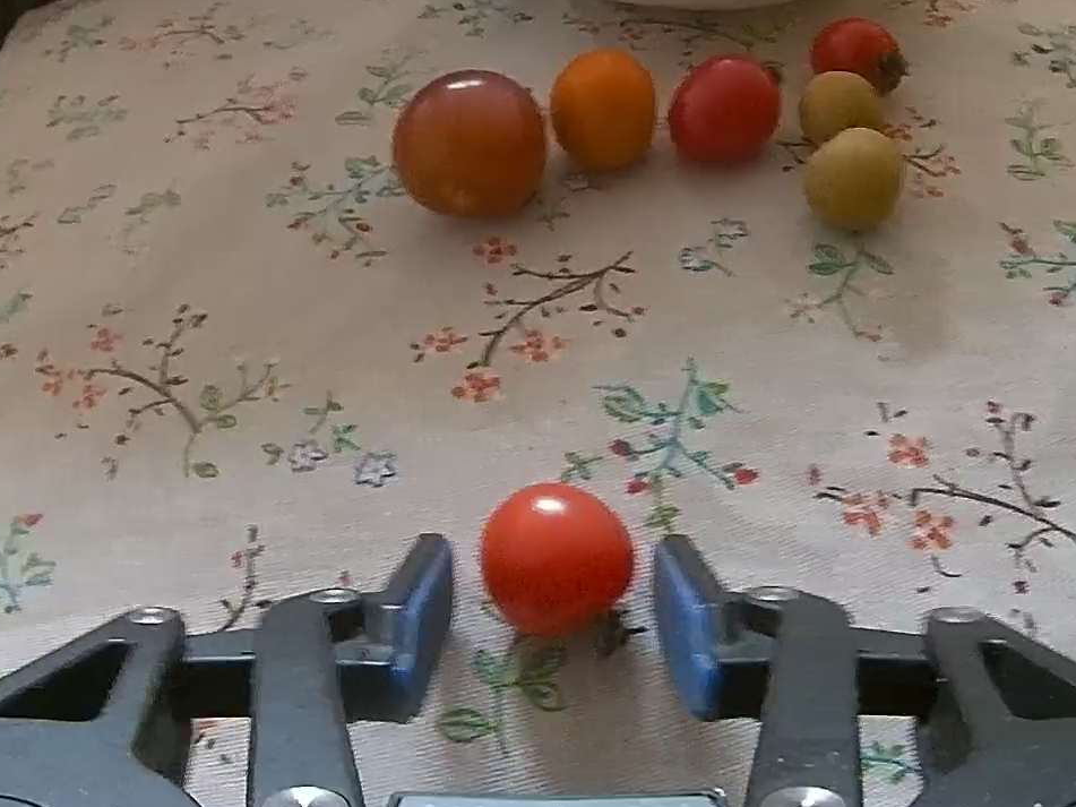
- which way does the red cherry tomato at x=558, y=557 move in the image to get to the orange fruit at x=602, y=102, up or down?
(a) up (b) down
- a
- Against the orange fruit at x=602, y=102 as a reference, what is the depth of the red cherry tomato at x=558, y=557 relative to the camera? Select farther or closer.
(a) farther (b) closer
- b
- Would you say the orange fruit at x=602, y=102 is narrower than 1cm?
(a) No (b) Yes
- a
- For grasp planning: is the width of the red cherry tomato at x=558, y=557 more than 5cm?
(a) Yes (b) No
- b
